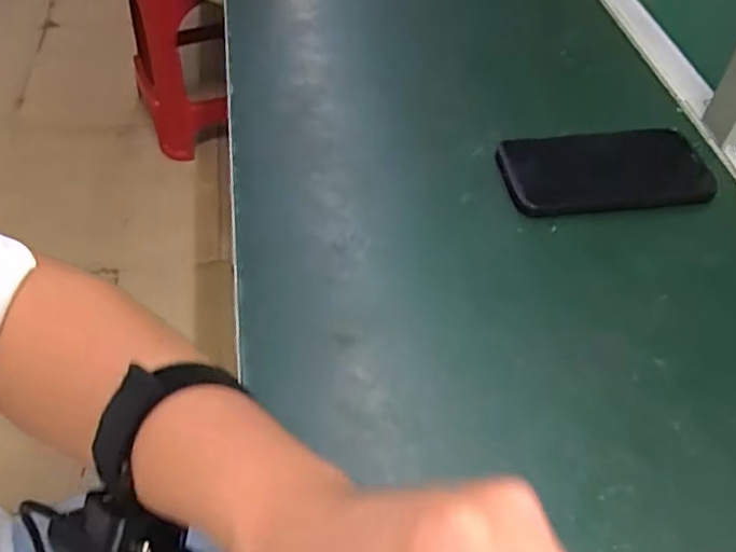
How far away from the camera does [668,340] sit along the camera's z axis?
15.74 inches

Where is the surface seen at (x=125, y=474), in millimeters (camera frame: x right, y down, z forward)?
(-98, 81, 263)

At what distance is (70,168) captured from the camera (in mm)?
1827

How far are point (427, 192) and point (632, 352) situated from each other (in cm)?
18.1

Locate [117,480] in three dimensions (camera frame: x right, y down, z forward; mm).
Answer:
(-103, 84, 266)

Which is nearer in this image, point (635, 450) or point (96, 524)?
point (96, 524)

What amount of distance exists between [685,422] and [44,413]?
35.0cm

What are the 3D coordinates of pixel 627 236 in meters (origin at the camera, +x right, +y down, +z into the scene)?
(0.185, -0.028, 0.450)

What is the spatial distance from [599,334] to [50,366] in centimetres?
31.1

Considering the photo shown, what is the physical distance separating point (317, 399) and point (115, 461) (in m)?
0.124

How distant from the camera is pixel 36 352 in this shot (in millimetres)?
319

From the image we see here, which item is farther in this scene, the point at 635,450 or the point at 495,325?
the point at 495,325

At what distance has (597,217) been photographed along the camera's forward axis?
46.3 centimetres

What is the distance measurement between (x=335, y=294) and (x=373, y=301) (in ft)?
0.082

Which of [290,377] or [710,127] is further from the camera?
[710,127]

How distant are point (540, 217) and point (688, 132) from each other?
174mm

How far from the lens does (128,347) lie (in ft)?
1.029

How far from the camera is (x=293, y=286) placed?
42.0 centimetres

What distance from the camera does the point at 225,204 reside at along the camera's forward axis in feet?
5.393

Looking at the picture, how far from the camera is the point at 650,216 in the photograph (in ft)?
1.532

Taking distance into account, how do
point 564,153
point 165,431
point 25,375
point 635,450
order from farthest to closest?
point 564,153 > point 635,450 > point 25,375 > point 165,431

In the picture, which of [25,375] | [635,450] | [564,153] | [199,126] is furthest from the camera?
[199,126]

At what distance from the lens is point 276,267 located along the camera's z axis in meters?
0.429
